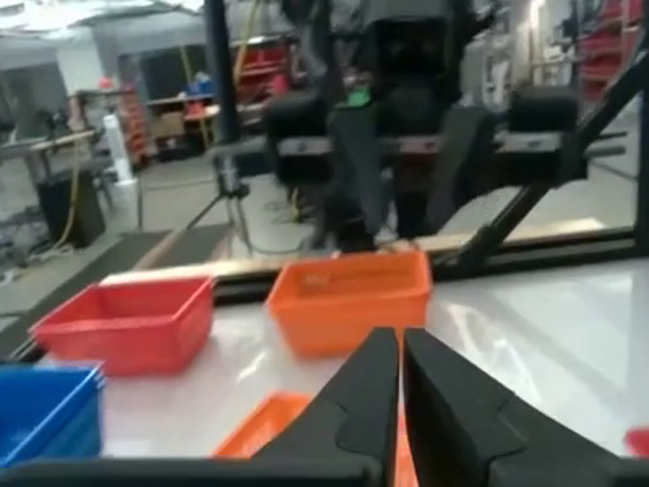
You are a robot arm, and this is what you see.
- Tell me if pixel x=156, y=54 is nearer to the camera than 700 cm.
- Yep
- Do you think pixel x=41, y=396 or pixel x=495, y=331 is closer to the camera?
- Pixel x=41, y=396
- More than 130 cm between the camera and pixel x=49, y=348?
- Nope
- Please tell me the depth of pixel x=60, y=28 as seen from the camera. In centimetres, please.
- Roughly 383.1 cm
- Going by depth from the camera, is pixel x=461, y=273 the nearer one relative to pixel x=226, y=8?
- Yep
